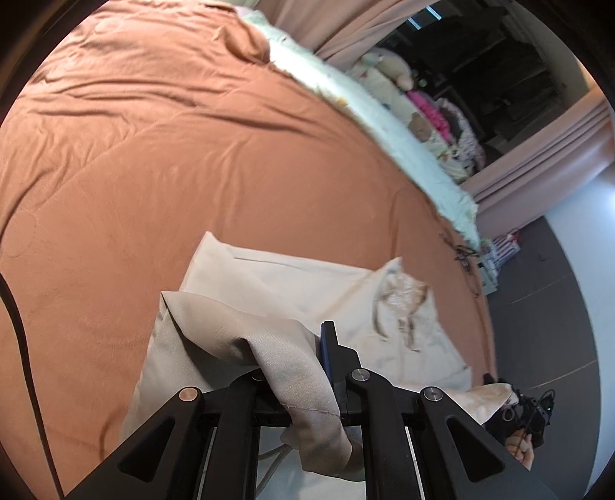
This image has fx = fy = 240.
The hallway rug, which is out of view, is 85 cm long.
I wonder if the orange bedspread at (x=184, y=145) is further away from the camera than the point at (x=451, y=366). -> no
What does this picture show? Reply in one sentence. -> A black gripper holds part of a cream-coloured cloth item over a bed with an orange-brown cover, with curtains and a pile of soft things in the background.
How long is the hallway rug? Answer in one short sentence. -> The hallway rug is 85 cm long.
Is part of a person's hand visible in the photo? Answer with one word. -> Yes
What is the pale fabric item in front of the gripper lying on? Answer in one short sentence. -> It is lying on an orange-brown bed cover.
